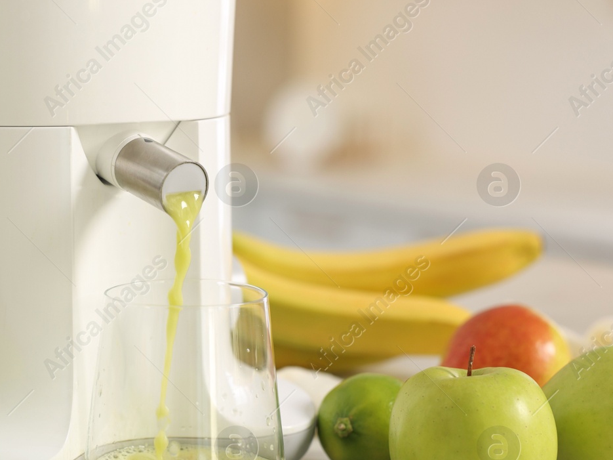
1. Camera-to-surface at <132, 166> range?
Approx. 568 millimetres
2. Let me check the distance from the banana bunch at <376, 295> to the drinking glass at <196, 412>.
Approx. 371 millimetres
3. What distance separates the drinking glass from the camera?
Approx. 547 millimetres
